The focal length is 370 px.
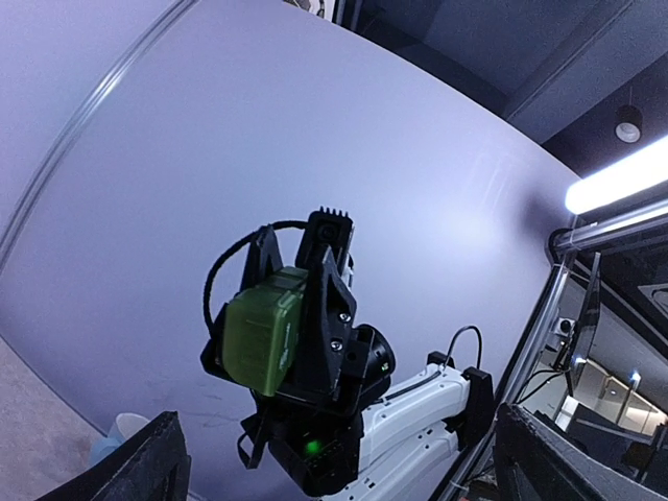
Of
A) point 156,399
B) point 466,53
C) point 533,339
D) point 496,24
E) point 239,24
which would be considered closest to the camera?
point 156,399

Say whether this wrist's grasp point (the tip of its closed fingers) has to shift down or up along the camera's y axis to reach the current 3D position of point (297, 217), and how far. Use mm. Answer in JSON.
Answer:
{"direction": "up", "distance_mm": 109}

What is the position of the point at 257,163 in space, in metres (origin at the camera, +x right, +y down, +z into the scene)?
(-0.142, -0.160, 0.648)

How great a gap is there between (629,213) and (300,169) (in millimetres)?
578

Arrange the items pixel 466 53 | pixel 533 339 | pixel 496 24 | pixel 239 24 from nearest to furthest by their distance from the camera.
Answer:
pixel 533 339, pixel 239 24, pixel 496 24, pixel 466 53

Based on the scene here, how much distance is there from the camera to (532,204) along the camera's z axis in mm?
692

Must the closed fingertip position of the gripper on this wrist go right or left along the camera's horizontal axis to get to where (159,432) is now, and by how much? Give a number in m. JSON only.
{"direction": "left", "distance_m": 0.047}

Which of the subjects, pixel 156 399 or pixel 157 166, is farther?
pixel 157 166

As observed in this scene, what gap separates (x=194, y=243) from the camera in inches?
24.26

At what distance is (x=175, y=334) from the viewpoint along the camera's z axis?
1.931 ft

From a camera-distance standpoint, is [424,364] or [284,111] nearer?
[424,364]

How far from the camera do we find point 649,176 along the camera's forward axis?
38.4cm

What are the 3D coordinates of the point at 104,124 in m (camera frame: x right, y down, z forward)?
(-0.479, -0.263, 0.633)

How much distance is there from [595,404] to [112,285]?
16.852 feet

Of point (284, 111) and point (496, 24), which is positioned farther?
point (496, 24)

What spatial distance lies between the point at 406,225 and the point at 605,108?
242.6 cm

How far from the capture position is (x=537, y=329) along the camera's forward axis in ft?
2.065

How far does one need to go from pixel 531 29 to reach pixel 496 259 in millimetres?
2481

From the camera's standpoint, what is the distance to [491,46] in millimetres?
2507

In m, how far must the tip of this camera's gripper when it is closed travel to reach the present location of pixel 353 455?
0.224

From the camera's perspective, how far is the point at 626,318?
3111 millimetres

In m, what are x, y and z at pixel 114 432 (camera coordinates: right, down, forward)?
(-0.271, 0.222, 0.358)

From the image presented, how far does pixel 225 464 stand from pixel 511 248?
67.3cm

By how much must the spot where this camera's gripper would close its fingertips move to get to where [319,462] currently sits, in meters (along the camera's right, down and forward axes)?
(-0.014, 0.124, 0.177)

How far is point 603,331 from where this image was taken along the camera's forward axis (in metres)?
3.715

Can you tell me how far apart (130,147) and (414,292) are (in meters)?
0.609

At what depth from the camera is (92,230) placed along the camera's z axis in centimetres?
60.0
